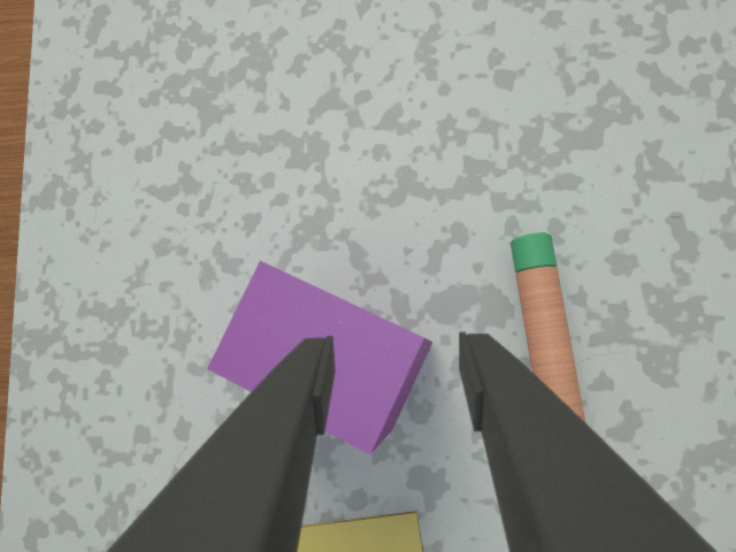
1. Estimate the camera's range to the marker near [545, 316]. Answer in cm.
~22 cm
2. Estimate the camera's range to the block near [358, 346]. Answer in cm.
~19 cm
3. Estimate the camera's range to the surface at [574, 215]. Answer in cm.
~24 cm
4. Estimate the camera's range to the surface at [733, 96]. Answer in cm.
~24 cm
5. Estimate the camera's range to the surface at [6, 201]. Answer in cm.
~116 cm
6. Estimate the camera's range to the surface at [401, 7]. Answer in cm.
~27 cm
